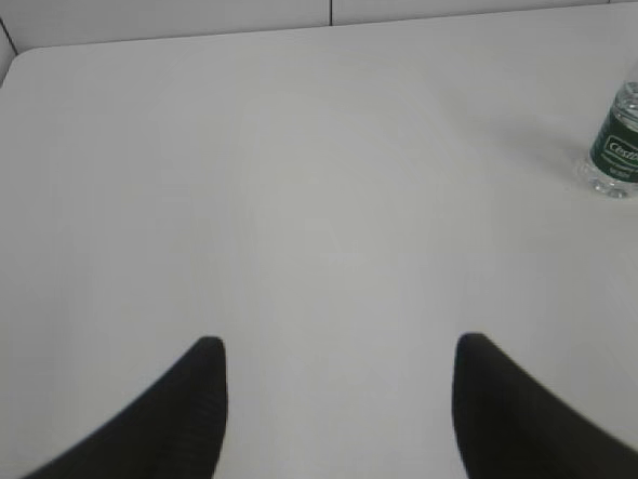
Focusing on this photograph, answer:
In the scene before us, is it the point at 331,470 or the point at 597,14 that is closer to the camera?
the point at 331,470

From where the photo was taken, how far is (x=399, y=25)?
2.276ft

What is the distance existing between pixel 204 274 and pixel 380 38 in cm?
41.1

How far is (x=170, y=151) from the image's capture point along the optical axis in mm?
529

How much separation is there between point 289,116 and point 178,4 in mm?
213

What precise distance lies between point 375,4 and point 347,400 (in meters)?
0.519

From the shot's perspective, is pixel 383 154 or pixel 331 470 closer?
pixel 331 470

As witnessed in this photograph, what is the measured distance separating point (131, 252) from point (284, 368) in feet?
0.555

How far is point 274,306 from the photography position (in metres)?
0.404

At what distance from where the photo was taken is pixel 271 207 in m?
0.475

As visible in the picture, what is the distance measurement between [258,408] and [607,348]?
0.794 ft

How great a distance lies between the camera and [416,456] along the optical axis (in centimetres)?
32.9

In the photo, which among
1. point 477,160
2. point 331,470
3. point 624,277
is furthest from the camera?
point 477,160

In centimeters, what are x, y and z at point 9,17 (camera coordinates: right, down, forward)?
(-35.8, -25.7, 61.8)

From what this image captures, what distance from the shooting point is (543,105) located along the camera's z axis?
56.4 cm

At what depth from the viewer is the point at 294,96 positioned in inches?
23.18

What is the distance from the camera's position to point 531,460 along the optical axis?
3.19 inches

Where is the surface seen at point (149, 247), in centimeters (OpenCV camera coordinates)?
(-14.1, 0.6, 44.7)

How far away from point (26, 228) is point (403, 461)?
0.360 m

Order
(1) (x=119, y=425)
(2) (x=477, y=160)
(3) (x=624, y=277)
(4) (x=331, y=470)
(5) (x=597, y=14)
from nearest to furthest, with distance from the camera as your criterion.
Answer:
(1) (x=119, y=425)
(4) (x=331, y=470)
(3) (x=624, y=277)
(2) (x=477, y=160)
(5) (x=597, y=14)

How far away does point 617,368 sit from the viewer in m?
0.362

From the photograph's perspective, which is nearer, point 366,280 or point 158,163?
point 366,280

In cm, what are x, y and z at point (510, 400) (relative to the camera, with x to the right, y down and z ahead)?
(3.2, 2.7, 9.0)
